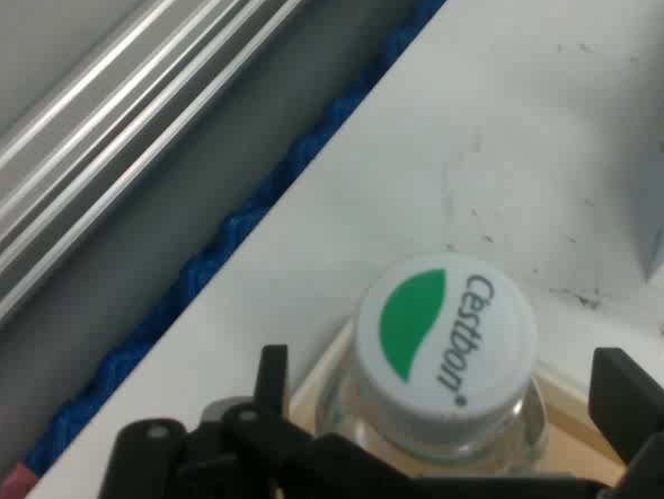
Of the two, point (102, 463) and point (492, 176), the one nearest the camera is point (102, 463).
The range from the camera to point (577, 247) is 33 cm.
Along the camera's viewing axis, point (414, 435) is 13 cm out.
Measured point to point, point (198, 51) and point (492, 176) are 24 cm apart.
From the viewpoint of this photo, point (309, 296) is 33 cm away.
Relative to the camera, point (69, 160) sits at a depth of 44 cm.
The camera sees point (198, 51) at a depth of 48 cm.
